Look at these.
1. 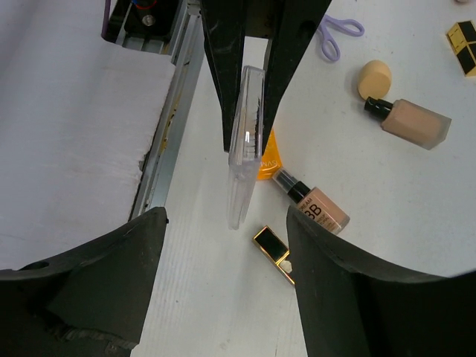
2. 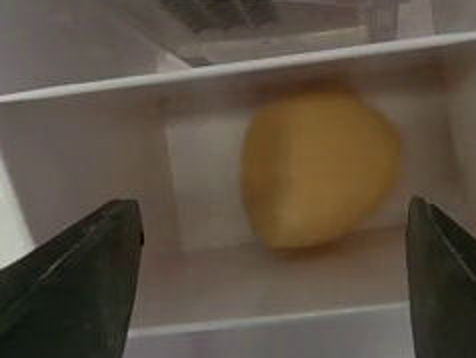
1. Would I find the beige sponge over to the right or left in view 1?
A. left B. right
B
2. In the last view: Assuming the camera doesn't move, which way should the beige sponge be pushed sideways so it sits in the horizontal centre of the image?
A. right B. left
B
